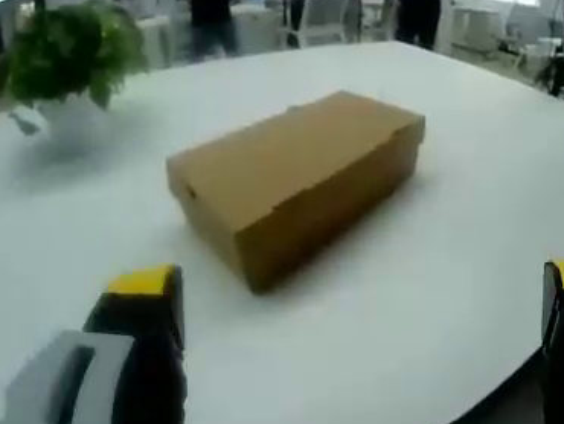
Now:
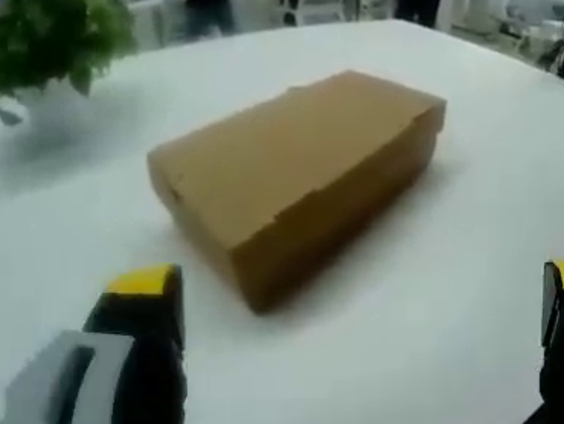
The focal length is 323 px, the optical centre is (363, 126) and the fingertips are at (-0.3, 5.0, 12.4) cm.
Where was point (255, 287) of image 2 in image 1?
[256, 270]
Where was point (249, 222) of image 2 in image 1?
[251, 211]
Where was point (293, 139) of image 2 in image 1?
[290, 149]
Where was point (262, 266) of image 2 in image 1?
[263, 252]
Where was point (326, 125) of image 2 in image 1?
[319, 138]
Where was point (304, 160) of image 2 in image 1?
[299, 165]
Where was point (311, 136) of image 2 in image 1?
[306, 146]
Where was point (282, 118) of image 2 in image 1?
[281, 132]
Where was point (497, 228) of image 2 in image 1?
[475, 228]
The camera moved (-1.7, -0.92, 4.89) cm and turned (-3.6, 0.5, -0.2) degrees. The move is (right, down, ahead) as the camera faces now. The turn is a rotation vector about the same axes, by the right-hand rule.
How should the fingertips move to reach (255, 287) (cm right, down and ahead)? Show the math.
Match in image 1: (256, 270)
Lens distortion: significant, but it mostly cancels in the depth
Without the rotation = (256, 270) rotated by (3.6, -0.5, 0.2) degrees = (255, 246)
Shift in y = 246 − 287 = -41 px
Pixels from centre = 246 − 126 = 120 px
Depth = (focal length × move down − pixels from centre × move ahead) ÷ shift = (323 × (-0.92) − 120 × 4.89) ÷ (-41) = (-297.16 − 586.8) ÷ (-41) = -883.96 ÷ (-41) = 21.6 cm
Right of the camera ≈ -8.3 cm
Down from the camera ≈ 12.4 cm
Offset = (right, down, depth) − fingertips = (-8.3, 12.4, 21.6) − (-0.3, 5.0, 12.4) = (-8.0, 7.4, 9.2) cm
Is that point where the fingertips would close? no
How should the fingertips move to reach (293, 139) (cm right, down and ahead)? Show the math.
Match in image 1: (290, 149)
Lens distortion: too large to triangulate
Estimated depth ≈ 28.9 cm
Right of the camera = (x − centre x) × depth ÷ focal length = (293 − 363) × 28.9 ÷ 323 = -6.3 cm
Down from the camera = (y − centre y) × depth ÷ focal length = (139 − 126) × 28.9 ÷ 323 = 1.2 cm
Offset = (right, down, depth) − fingertips = (-6.3, 1.2, 28.9) − (-0.3, 5.0, 12.4) = (-6.0, -3.8, 16.5) cm
Is that point where the fingertips would close? no
